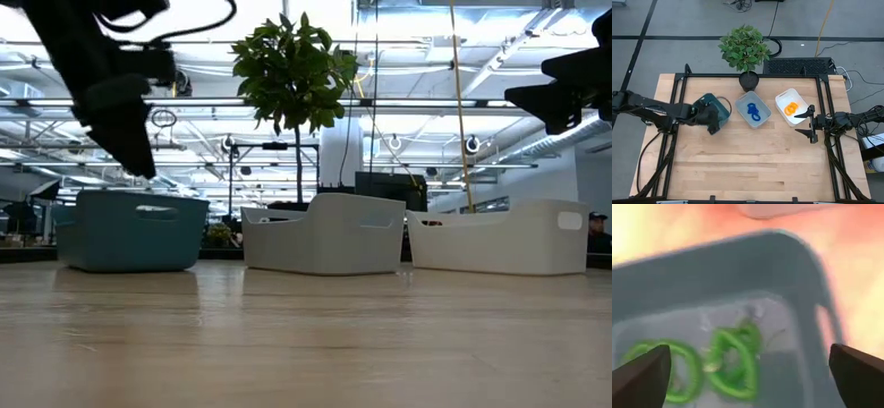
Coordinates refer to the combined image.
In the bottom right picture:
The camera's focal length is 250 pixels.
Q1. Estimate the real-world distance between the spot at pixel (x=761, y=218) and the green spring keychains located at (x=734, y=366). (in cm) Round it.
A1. approximately 14 centimetres

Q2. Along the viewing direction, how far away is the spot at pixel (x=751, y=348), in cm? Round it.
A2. approximately 21 centimetres

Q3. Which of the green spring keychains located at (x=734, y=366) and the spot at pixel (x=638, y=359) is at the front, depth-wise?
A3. the spot at pixel (x=638, y=359)

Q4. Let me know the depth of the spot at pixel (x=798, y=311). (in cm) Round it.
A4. approximately 21 centimetres

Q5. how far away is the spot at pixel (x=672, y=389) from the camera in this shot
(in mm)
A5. approximately 212 millimetres

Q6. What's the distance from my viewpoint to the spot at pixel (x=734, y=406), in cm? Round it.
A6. approximately 21 centimetres

